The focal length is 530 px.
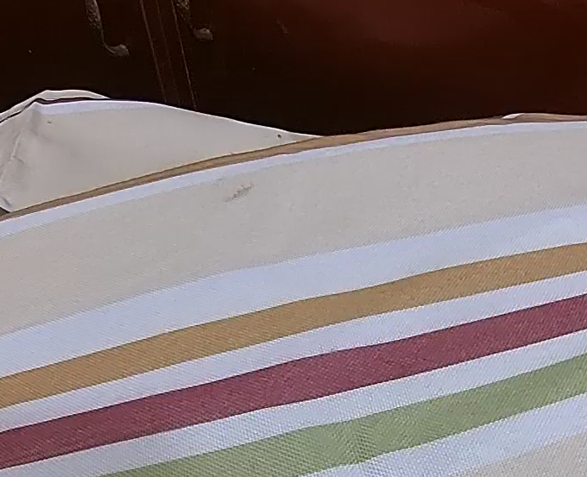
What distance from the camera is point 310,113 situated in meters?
0.45

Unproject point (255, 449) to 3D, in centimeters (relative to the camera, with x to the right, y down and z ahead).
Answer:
(-0.9, 4.8, 11.5)

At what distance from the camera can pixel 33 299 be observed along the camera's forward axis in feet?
0.53

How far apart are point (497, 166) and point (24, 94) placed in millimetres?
536

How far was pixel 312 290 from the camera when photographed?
15.0 cm

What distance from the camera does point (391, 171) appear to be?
0.19m

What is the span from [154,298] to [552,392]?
0.12 m

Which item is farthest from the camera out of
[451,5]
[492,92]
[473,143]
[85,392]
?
[492,92]

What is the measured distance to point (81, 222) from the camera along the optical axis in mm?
187

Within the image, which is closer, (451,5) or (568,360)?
(568,360)

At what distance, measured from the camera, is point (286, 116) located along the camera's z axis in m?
0.46

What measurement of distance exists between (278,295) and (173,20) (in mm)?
355

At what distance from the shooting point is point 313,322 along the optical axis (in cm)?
14.2

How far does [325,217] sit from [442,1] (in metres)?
0.25

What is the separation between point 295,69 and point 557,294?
0.33 metres

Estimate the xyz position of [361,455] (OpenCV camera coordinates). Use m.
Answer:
(0.015, 0.049, 0.111)

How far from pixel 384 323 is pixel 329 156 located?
0.08m

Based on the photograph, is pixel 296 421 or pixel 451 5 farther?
pixel 451 5

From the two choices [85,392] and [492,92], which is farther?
[492,92]

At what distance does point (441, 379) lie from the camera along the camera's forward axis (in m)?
0.12

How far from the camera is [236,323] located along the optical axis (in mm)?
144

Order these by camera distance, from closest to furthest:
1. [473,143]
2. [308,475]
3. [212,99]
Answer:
[308,475], [473,143], [212,99]

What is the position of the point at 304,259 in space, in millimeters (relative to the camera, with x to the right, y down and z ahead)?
(3, 6, 160)
